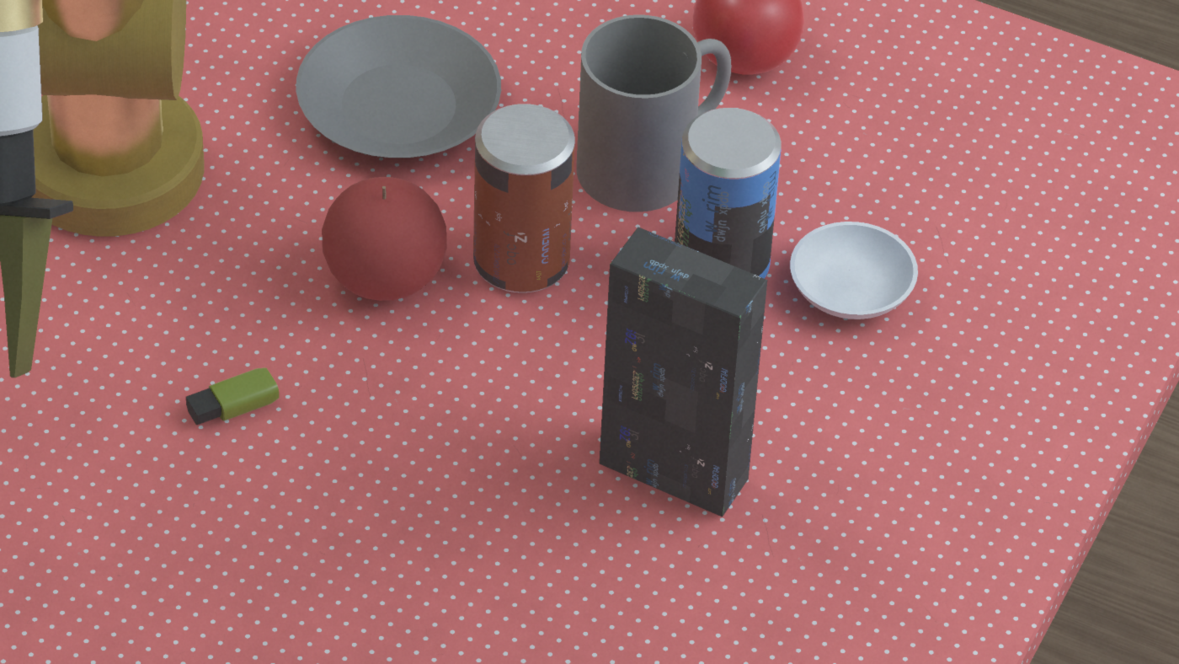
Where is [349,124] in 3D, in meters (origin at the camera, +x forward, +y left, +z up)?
(2.810, 0.169, 0.146)

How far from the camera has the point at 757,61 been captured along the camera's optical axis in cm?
282.5

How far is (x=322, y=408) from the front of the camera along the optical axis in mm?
2636

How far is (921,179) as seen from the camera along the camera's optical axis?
9.180 ft

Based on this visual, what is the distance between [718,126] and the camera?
265.3 centimetres

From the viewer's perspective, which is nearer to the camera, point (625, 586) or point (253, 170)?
point (625, 586)

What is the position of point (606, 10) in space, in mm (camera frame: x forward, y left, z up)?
(2904, -13, 233)

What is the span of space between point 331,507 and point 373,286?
168 millimetres

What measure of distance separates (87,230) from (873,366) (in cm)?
54.3

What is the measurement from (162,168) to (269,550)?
32.0 centimetres

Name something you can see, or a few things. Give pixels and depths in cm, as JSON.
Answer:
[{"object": "box", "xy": [680, 370], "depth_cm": 250.5}, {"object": "plate", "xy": [397, 86], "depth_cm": 283.8}]

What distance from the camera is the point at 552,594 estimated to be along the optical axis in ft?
8.321

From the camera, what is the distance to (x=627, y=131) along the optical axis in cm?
271.0

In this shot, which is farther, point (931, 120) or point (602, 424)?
point (931, 120)

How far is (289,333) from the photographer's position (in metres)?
2.680

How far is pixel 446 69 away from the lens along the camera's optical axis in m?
2.846

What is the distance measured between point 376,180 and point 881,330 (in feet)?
1.164

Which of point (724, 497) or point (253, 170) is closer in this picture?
point (724, 497)
